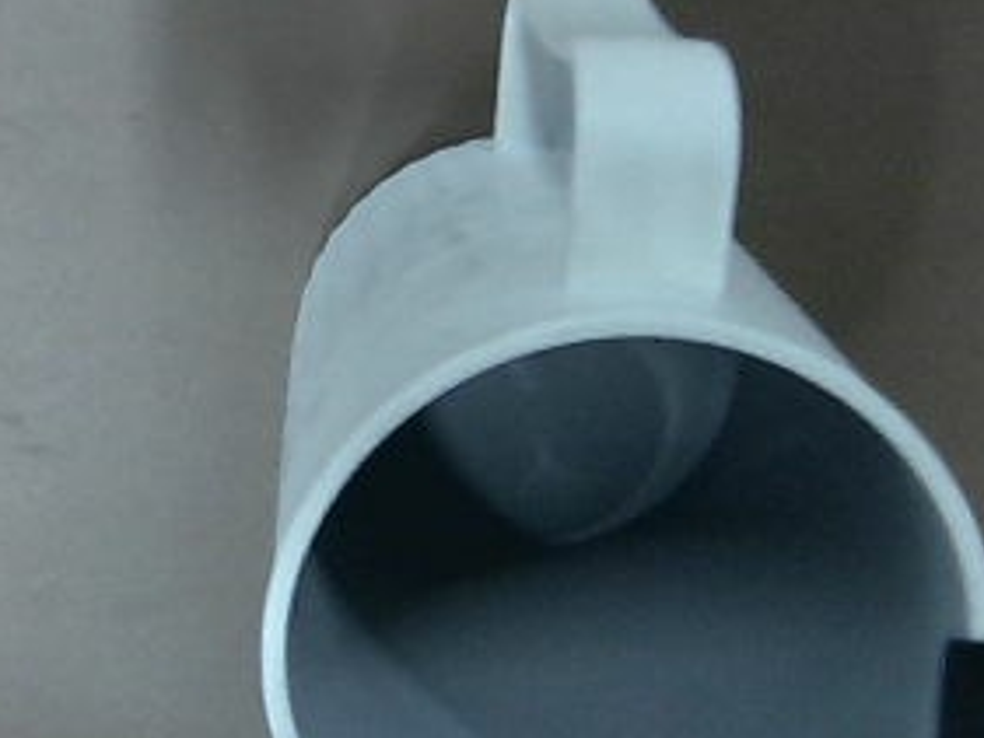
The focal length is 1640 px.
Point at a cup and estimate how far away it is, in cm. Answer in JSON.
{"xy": [625, 575], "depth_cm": 26.6}
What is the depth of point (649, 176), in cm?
17.8
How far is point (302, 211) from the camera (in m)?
0.270
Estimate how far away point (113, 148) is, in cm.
26.8
